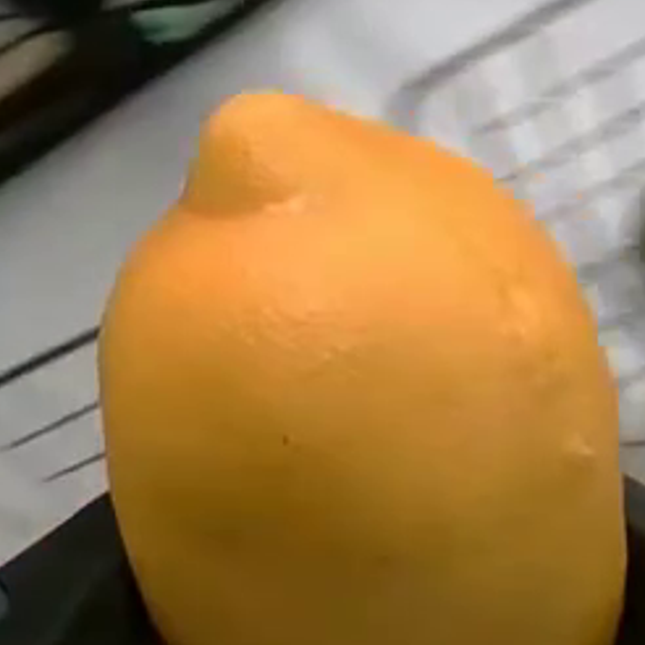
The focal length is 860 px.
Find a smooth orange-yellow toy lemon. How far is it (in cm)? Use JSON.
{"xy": [357, 433], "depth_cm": 6.8}
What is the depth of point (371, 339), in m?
0.068
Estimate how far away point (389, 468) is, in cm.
6.8
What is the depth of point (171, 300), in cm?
7.4
